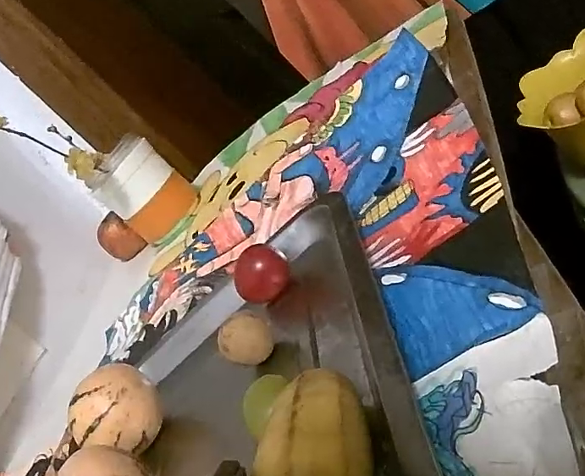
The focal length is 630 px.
- What's the camera's distance to the point at (125, 375)?
- 12.9 inches
- Less than 20 inches between the lens and the point at (364, 305)?
- Yes
- I want to know how far the point at (190, 276) is from the camera.
- 18.9 inches
- Tell me how far into the scene the point at (173, 438) sits, measured from the camera.
- 12.5 inches
- Find the depth of the point at (466, 394).
- 7.1 inches
- Calculate the distance from the point at (190, 276) to the point at (466, 394).
- 12.8 inches
- Tell me the distance from the camera to the point at (424, 38).
- 20.9 inches
- Guess how far the point at (271, 146) is from the lens.
- 24.3 inches
